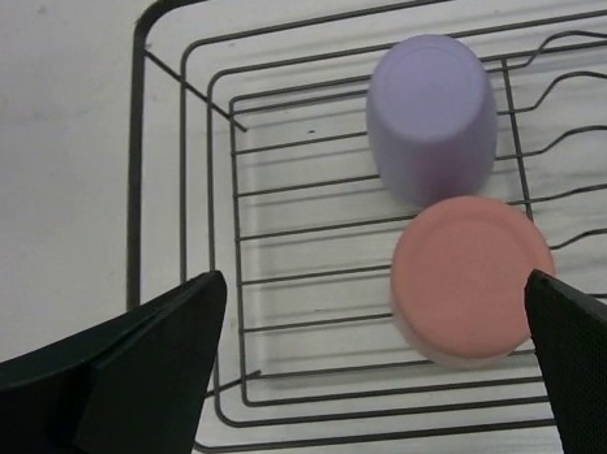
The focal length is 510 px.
Which half of the picture (left or right) would you mask so that the lavender cup located at 430,115 disappears?
(a) left
(b) right
b
If you swept your eyes down from the top edge of the picture, which of the salmon-red cup located at 470,277 or the lavender cup located at 430,115 would you come to first?
(a) the salmon-red cup
(b) the lavender cup
b
